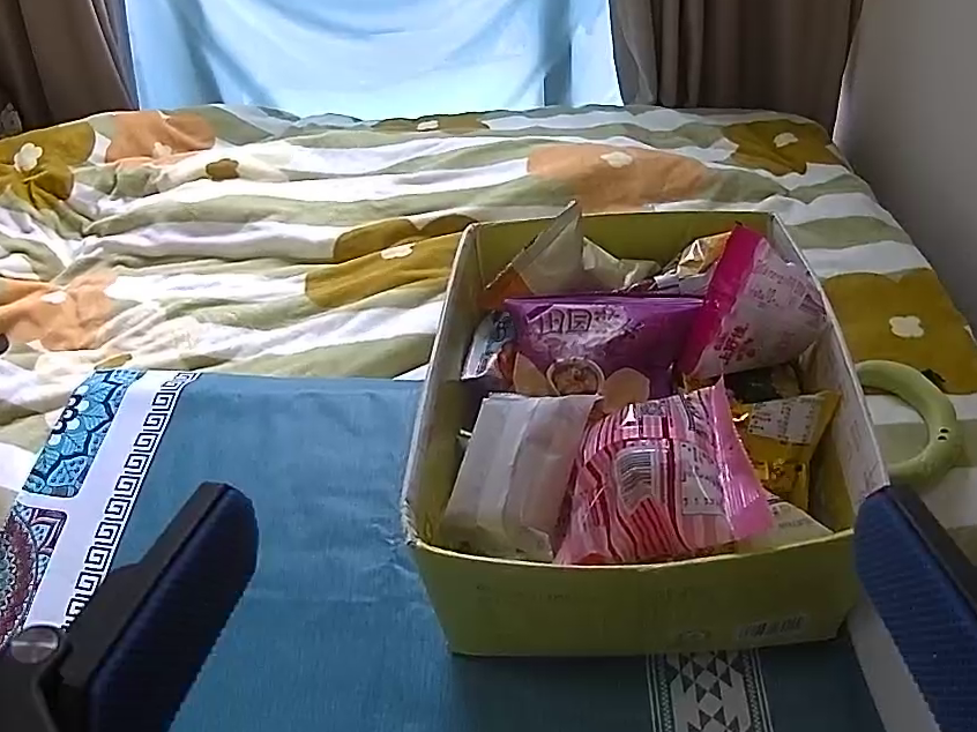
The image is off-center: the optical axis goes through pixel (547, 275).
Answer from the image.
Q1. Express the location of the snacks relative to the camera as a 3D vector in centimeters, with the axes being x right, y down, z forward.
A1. 4.7, 7.0, 34.3

